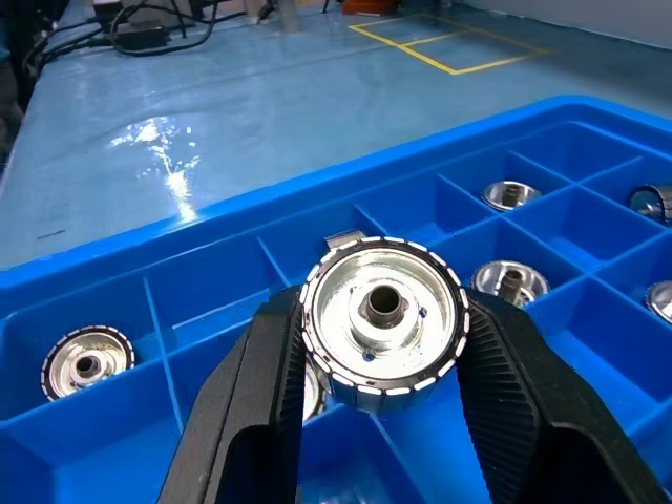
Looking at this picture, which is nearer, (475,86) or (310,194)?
(310,194)

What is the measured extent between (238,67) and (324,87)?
0.476 ft

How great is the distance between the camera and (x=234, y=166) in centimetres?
36.2

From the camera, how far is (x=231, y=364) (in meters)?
0.070

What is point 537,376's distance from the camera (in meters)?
0.065

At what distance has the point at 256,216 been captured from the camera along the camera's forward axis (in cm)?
18.7

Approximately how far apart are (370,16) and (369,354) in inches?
31.78

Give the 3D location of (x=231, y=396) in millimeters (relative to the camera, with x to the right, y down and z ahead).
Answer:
(-15, 23, 64)

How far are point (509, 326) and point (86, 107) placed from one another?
55.2cm

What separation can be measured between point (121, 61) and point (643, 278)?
68.2cm

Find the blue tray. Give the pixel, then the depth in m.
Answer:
[189,316], 0.196 m

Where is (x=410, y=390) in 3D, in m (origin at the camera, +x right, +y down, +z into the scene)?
(0.015, 0.026, 0.077)

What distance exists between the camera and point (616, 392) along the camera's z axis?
0.542 feet

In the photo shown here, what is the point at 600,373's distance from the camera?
0.172 m

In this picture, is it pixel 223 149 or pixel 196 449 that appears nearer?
pixel 196 449

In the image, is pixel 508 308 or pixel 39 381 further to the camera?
pixel 39 381

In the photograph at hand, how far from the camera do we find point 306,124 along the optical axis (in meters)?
0.419

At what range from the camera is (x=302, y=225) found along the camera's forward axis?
0.652ft
